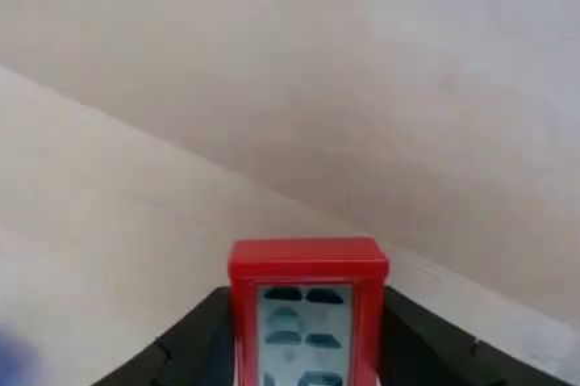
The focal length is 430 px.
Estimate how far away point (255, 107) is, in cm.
11.7
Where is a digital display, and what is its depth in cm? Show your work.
Pixel: (303, 310)
Endpoints: (258, 368), (349, 368)
Size in pixels = 349 − 258 = 91 px
Actual size ≈ 2.1 cm
Depth = focal length × actual size ÷ size in pixels = 430 × 2.1 ÷ 91 = 9.9 cm
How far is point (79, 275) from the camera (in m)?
0.135
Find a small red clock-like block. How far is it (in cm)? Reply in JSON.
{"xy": [305, 281], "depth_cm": 9.0}
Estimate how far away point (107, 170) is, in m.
0.126
